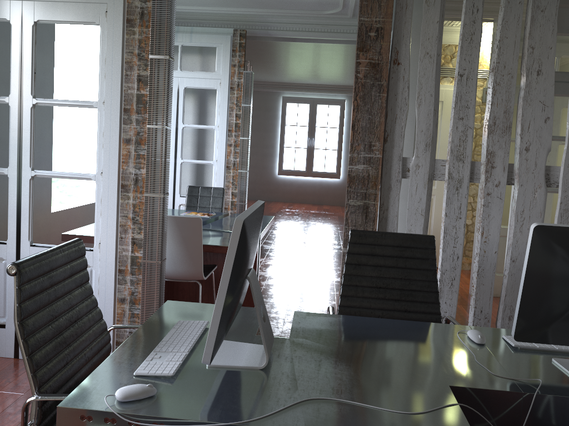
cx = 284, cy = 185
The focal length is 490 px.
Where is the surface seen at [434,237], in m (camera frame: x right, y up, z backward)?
(0.73, -0.25, -2.40)

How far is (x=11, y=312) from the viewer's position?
3.04 metres

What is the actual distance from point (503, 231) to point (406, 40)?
10.1 feet

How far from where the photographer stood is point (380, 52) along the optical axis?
2633 mm

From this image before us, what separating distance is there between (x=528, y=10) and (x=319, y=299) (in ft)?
9.84

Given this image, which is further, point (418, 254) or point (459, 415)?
point (418, 254)

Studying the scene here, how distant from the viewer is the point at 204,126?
236 inches

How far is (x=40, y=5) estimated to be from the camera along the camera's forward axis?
288cm

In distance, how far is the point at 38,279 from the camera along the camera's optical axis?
1.55 meters

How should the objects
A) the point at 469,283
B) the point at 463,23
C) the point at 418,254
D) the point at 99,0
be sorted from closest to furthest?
1. the point at 418,254
2. the point at 463,23
3. the point at 99,0
4. the point at 469,283

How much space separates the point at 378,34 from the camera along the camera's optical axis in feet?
8.62

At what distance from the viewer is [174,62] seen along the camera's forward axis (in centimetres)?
633

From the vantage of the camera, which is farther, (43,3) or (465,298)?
(465,298)

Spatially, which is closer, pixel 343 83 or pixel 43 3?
pixel 43 3

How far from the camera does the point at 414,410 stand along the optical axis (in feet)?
4.30

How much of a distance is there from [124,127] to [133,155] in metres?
0.17

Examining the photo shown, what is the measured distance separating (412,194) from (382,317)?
730mm

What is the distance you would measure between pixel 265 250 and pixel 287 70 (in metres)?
4.84

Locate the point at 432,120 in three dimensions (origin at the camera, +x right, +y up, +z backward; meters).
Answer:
(0.80, 0.36, -2.68)

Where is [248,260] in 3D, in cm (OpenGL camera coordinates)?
(-11, -22, -145)

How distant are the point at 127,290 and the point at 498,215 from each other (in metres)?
2.18

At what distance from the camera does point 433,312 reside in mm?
2336

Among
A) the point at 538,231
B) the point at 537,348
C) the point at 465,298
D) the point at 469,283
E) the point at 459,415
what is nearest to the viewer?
the point at 459,415
